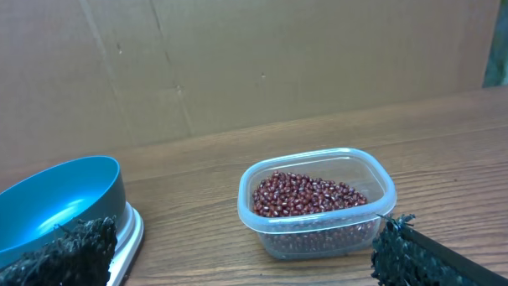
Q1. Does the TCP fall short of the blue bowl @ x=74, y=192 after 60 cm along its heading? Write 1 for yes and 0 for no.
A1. 0

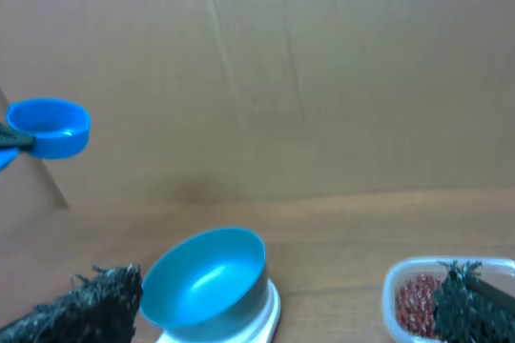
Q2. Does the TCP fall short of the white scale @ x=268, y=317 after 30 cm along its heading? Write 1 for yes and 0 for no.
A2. 0

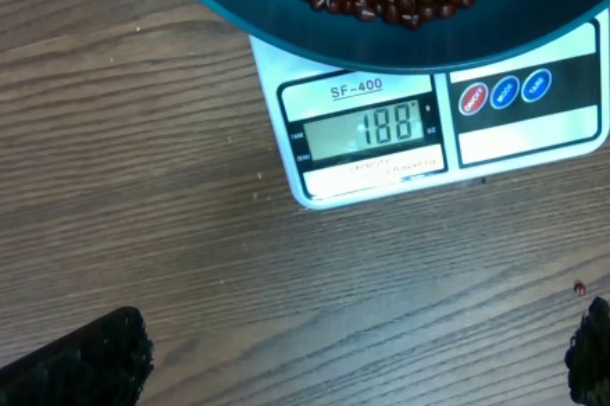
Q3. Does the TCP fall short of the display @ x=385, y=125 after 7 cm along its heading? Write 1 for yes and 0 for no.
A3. 1

